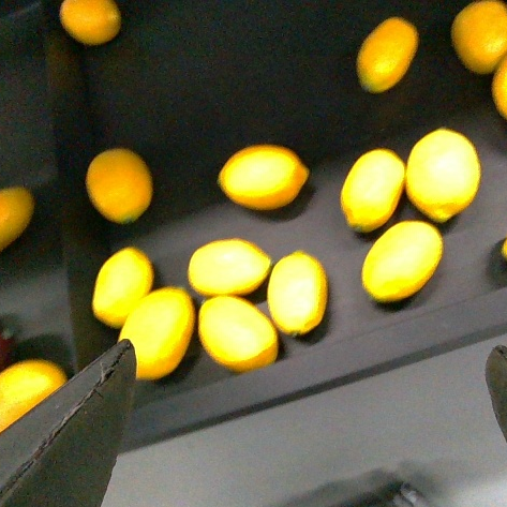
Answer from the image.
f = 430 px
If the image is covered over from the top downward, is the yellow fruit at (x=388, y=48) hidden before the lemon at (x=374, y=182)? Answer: Yes.
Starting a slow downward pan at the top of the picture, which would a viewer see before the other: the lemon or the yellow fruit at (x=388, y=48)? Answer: The yellow fruit.
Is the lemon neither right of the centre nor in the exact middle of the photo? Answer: No.
